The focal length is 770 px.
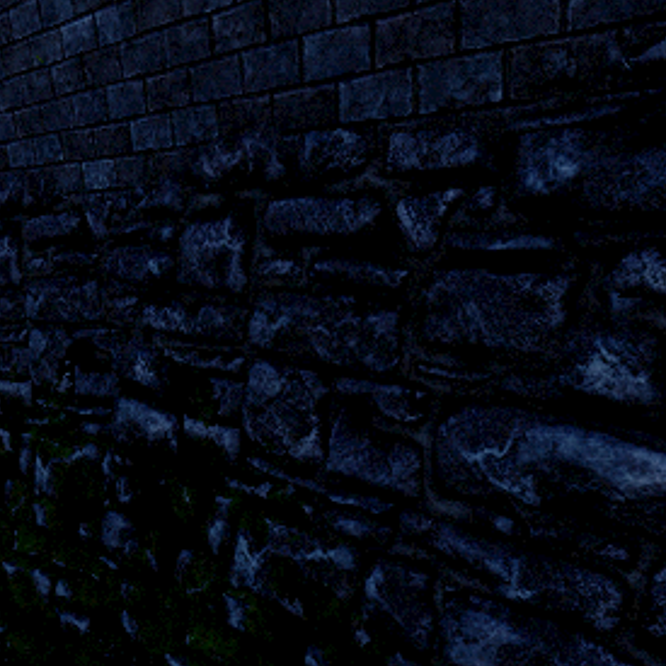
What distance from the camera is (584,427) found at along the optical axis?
2.80 metres

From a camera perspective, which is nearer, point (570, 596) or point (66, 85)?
point (570, 596)

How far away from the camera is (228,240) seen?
3900 mm

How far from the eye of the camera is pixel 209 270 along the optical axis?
4.03m

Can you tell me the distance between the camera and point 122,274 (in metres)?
4.58

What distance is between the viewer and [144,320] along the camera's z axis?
451cm

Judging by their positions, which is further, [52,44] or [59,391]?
[59,391]

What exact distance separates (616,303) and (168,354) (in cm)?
247

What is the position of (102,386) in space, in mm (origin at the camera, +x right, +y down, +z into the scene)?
(-1503, 347, 4845)

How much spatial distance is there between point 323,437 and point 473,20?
1.74 meters

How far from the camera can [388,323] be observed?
3290 millimetres

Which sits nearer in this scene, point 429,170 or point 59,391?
point 429,170

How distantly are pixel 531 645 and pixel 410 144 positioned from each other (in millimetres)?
1959

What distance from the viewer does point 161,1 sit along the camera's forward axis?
4018 mm

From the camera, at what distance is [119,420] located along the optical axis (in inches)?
185

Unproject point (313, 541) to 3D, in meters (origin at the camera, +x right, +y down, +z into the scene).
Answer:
(-0.10, 1.00, 3.62)

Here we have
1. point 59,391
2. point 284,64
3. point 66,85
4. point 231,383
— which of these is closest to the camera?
point 284,64

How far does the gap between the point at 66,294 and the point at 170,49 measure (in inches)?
69.9

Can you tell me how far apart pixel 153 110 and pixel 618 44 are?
2.38m

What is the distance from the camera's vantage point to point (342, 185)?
3450 millimetres

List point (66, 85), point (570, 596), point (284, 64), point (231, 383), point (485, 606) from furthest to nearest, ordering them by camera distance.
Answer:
point (66, 85) → point (231, 383) → point (284, 64) → point (485, 606) → point (570, 596)

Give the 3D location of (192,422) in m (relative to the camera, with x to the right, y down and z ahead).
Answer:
(-0.79, 0.50, 4.21)

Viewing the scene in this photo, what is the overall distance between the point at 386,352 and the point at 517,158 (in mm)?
875
